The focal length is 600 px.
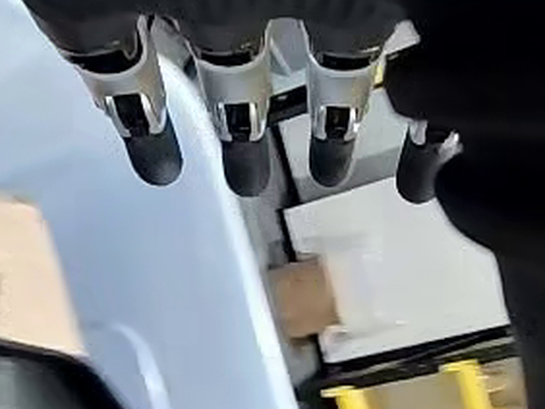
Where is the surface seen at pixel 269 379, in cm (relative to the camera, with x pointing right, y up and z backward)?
(-0.2, -10.1, -33.7)

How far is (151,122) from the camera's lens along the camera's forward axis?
0.158 metres

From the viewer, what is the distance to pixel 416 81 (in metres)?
0.066

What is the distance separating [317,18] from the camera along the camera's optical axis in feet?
0.288

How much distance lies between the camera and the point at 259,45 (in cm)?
15.4

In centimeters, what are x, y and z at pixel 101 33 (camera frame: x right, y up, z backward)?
(-2.9, 2.8, -11.0)

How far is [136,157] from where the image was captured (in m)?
0.168

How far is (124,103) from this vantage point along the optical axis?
14.6cm

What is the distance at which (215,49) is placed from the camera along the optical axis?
0.149 m

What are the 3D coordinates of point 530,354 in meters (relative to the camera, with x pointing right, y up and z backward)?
(0.029, -0.017, -0.066)

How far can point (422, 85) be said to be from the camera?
0.066 metres

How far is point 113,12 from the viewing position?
96 mm
